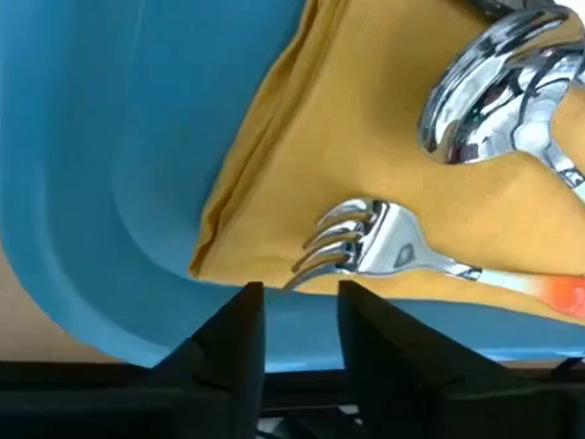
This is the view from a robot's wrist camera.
Operator: Scanning this image left to right, as in English, would you reach the spoon at (505,91) before or after the centre?
Robot: after
Operator: Would pushing the spoon at (505,91) toward the gripper mean moving it leftward in the camera's view?
Robot: yes
Operator: If the image is revealed gradually from the bottom up, which of the spoon at (505,91) or the fork at (386,248) appears last?
Robot: the spoon
